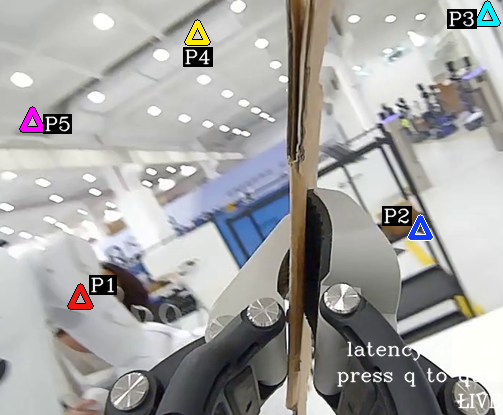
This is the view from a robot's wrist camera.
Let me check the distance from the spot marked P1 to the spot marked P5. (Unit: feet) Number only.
16.5
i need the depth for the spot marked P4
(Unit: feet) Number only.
14.9
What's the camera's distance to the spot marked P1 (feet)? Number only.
1.7
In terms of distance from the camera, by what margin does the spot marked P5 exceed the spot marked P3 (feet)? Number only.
5.0
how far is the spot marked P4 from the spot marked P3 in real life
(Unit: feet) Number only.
11.0
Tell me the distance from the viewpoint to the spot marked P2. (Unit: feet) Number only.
4.4
